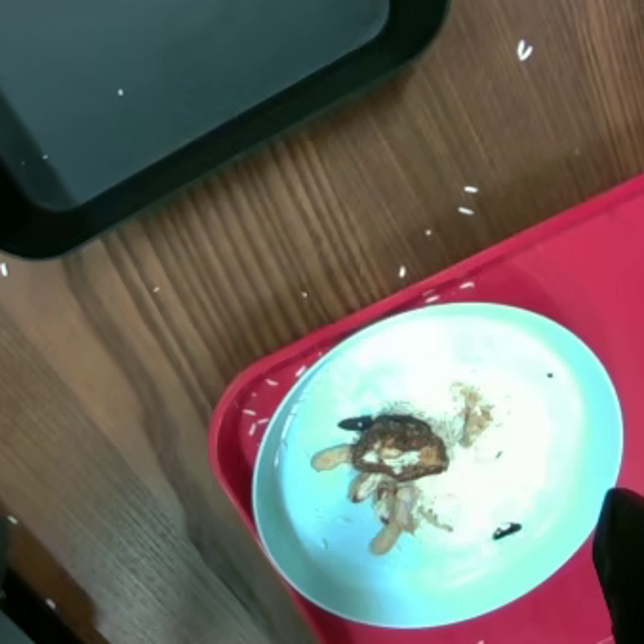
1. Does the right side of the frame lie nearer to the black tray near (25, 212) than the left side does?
no
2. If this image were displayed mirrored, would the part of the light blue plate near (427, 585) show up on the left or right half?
left
